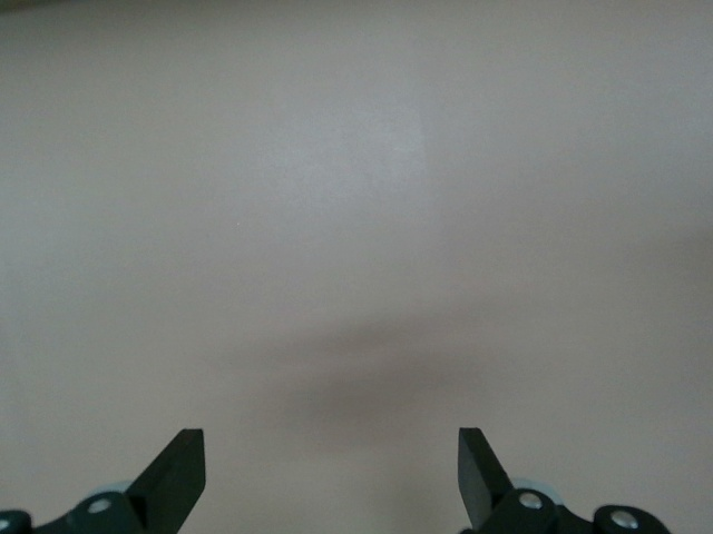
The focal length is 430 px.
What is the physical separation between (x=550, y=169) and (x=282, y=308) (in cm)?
41.3

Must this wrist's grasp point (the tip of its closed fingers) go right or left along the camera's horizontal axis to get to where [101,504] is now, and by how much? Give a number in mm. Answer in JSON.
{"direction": "left", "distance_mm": 53}

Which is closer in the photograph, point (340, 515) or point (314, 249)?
point (314, 249)

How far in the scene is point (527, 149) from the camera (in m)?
0.578

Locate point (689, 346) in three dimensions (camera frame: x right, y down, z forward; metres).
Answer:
(0.466, 0.106, 0.606)

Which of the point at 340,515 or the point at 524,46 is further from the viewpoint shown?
the point at 340,515

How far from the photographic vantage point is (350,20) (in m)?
0.560

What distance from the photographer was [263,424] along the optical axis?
2.042 feet

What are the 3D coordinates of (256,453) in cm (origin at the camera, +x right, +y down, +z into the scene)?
(-15.1, 26.5, 62.7)

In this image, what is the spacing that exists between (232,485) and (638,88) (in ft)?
2.603

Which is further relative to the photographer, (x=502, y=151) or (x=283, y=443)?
(x=283, y=443)

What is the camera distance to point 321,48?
56.4 cm

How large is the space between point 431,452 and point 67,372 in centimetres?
53.9

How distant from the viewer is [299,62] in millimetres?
566

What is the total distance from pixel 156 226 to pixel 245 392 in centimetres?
26.4

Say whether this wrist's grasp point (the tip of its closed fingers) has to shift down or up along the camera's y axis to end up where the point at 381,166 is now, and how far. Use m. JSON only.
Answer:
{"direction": "up", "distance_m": 0.204}

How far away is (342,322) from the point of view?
60.5 centimetres

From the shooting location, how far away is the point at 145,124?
576mm

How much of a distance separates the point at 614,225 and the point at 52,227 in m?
0.775

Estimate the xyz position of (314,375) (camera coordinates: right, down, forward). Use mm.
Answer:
(-64, 148, 614)

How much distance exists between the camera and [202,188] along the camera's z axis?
1.922ft

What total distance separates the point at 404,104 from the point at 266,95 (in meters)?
0.184

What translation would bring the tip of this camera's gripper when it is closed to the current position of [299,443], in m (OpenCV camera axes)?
(-0.078, 0.187, 0.461)

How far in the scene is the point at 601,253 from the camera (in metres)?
0.592

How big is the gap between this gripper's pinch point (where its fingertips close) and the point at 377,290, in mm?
439
